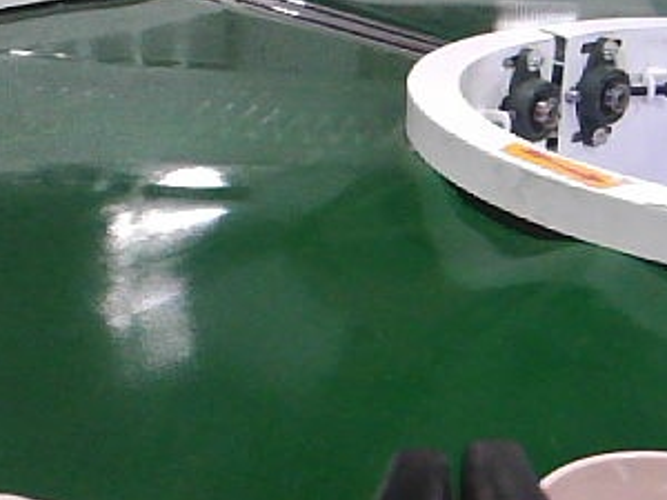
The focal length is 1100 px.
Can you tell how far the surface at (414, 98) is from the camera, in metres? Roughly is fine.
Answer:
0.76m
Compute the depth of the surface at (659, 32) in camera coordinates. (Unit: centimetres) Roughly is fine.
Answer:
106cm
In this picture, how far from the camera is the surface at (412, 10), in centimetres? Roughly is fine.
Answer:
130cm
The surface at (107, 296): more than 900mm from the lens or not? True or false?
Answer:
false
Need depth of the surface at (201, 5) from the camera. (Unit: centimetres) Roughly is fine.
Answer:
127cm
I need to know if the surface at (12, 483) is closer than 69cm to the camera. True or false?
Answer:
true
